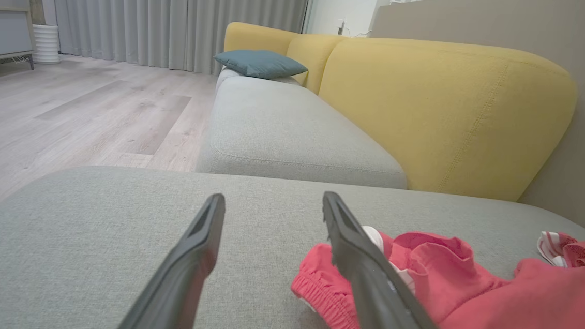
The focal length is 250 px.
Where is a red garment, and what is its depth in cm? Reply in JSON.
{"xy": [533, 314], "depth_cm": 19.7}
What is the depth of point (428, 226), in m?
0.362
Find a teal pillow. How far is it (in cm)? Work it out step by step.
Location: (266, 64)
Edge pixels: (220, 63), (302, 65)
Apparent size = √((302 − 220)² + (65 − 63)²) = 82 px
Physical size ≈ 55.6 cm
Depth = focal length × physical size ÷ apparent size = 250 × 55.6 ÷ 82 = 169.5 cm
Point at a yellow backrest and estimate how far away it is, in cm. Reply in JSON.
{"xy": [464, 107], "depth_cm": 59.1}
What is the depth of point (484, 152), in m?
0.594
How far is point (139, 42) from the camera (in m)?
3.117
